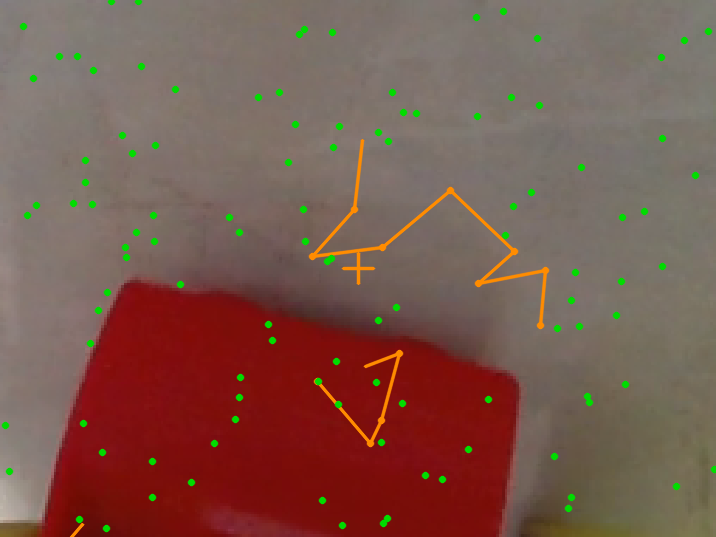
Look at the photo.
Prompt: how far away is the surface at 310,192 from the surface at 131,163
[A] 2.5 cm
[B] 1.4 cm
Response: [B] 1.4 cm

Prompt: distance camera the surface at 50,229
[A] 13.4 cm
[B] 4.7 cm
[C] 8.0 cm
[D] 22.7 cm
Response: [C] 8.0 cm

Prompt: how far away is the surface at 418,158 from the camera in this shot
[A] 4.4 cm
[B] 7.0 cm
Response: [B] 7.0 cm

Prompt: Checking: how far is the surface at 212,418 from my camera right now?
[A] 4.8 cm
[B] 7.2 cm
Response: [B] 7.2 cm

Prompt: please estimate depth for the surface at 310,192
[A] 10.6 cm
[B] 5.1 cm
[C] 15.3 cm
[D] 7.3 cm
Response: [D] 7.3 cm

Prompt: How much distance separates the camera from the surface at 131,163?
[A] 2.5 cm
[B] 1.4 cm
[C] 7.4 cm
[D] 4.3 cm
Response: [C] 7.4 cm

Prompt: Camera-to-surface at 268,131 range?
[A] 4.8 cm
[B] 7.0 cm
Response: [B] 7.0 cm

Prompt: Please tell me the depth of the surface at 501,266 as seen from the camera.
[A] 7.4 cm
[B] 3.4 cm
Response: [A] 7.4 cm

